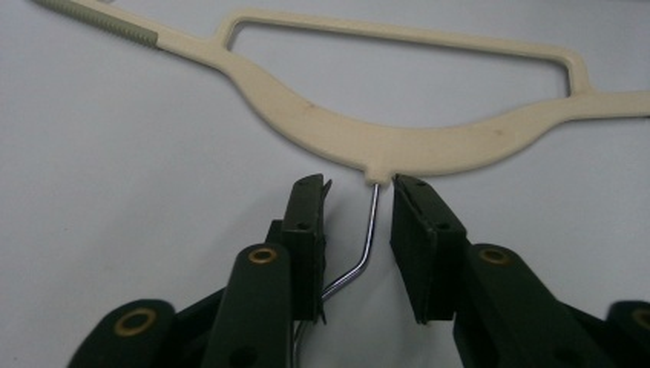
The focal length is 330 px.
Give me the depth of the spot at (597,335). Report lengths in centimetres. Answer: 5.9
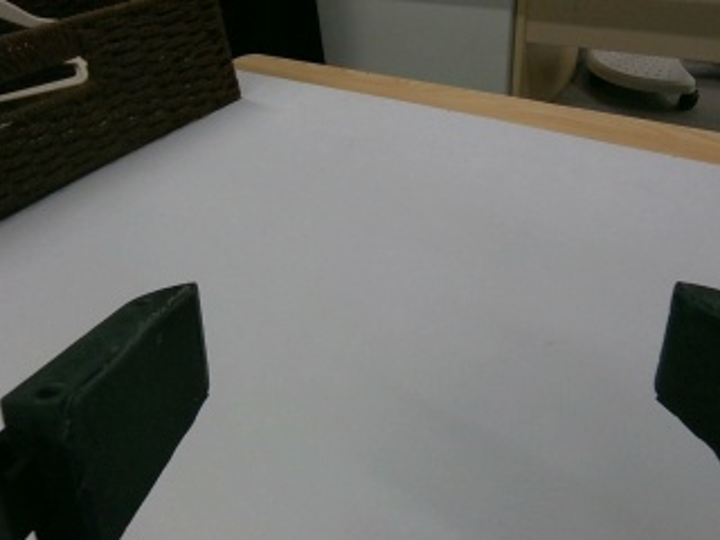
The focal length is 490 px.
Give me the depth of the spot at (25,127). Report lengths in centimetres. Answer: 40.6
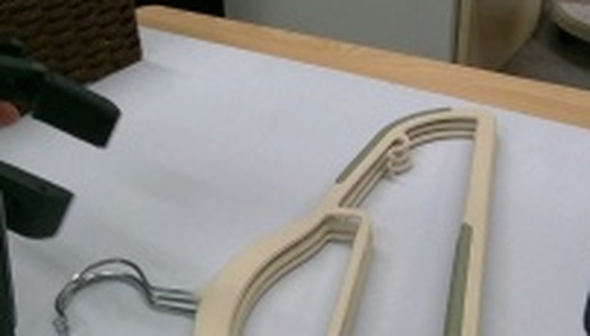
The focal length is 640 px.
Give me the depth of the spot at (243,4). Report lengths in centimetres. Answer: 184.7
